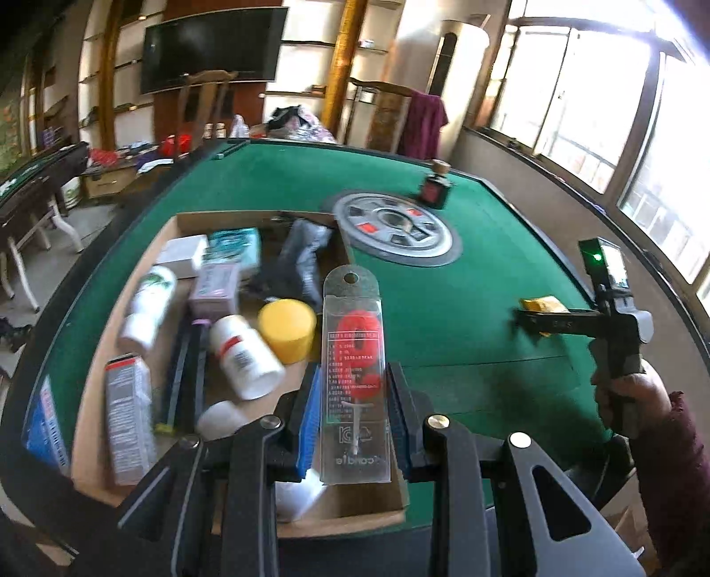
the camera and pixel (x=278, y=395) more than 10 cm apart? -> yes
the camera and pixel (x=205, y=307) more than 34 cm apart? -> no
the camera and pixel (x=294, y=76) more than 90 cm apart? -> yes
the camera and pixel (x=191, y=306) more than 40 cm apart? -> no
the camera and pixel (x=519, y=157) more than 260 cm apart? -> no
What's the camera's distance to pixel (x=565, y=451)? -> Close to 18.0 cm.
